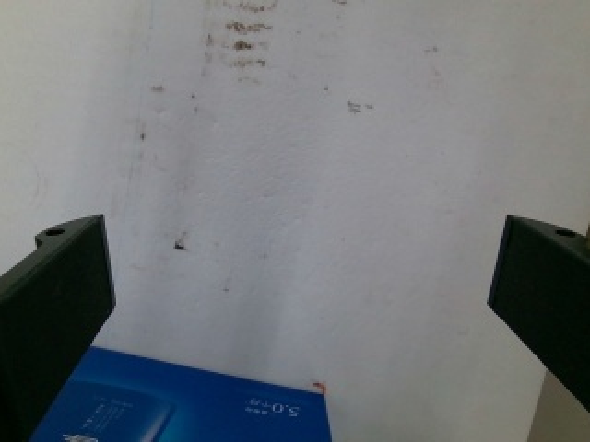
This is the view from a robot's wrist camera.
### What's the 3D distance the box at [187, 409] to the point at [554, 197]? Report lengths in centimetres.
They're about 26.2 centimetres apart.

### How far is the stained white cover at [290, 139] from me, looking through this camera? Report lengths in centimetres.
Estimated at 25.7 centimetres.

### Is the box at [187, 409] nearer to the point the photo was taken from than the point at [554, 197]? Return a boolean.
True

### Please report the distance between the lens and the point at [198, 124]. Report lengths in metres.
Depth: 0.254 metres.

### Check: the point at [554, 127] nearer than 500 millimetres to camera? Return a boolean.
True

